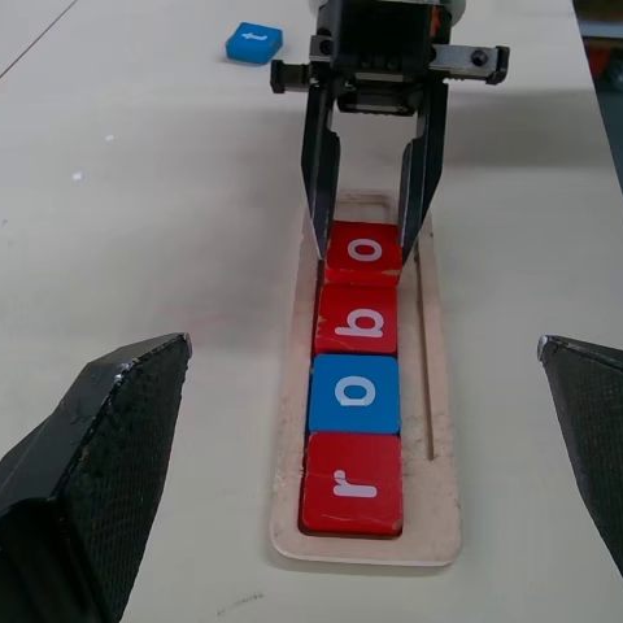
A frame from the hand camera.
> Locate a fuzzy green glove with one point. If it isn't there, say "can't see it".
can't see it
> Planning a pinch grasp on the blue block near x=255, y=40: how wide is it? Don't use digits. If it isn't there, say "can't see it".
three centimetres
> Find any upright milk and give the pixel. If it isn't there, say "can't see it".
can't see it
